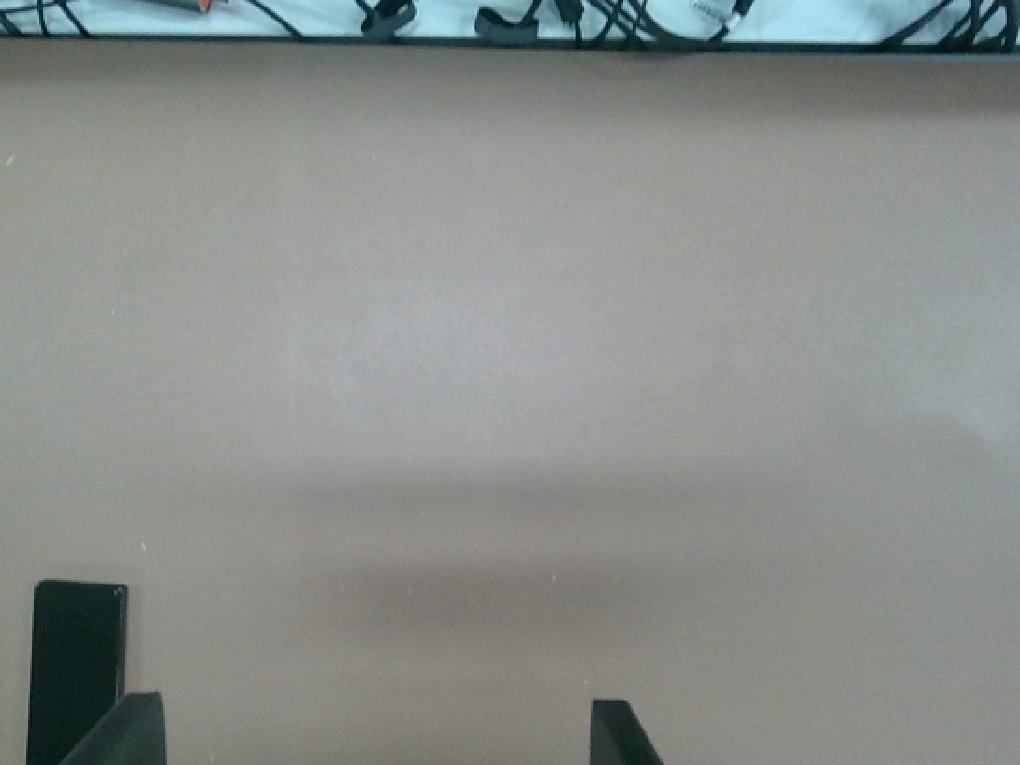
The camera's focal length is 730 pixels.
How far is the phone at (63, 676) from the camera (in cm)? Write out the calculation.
Actual size ≈ 7.4 cm
Opposite edges: (30, 675), (122, 679)
Size in the image = √((122 − 30)² + (679 − 675)²) = 92 px
Distance from the camera = focal length × actual size / size in the image = 730 × 7.4 / 92 = 58.7 cm
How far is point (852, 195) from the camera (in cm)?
54.4
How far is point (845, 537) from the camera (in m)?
0.560
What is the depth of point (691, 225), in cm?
54.7
